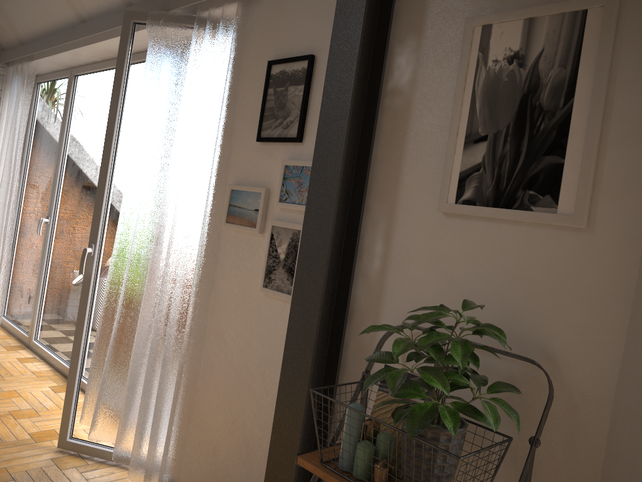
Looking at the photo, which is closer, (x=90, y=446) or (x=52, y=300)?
(x=90, y=446)

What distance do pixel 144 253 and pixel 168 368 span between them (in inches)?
22.3

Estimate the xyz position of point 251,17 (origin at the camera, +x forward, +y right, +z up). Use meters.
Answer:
(2.42, -0.30, 0.87)

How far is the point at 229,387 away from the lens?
88.5 inches

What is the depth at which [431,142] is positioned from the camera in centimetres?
170

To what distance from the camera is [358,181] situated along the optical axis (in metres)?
1.83

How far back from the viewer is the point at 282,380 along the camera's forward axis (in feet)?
5.87

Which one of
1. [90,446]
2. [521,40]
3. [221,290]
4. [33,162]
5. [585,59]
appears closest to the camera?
[585,59]

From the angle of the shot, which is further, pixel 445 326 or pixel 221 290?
pixel 221 290

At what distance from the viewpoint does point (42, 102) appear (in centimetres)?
490

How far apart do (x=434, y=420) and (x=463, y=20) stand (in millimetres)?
1140

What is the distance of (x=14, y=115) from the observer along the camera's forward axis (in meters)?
4.46

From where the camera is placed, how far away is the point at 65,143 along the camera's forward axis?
439 centimetres

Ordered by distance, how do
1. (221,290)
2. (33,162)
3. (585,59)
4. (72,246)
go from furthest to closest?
(33,162)
(72,246)
(221,290)
(585,59)

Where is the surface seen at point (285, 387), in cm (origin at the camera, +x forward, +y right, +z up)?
(178, -11, -54)

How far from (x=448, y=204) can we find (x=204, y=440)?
4.86ft

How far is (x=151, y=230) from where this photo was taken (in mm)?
2684

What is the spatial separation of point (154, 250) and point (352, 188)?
3.91 ft

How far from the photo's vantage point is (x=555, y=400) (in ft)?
4.47

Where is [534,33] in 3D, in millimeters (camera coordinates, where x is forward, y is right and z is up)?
(1486, 571, 491)

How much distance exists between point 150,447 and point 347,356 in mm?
1170

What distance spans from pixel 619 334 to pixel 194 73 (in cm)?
209

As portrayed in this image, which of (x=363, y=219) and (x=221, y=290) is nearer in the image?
(x=363, y=219)
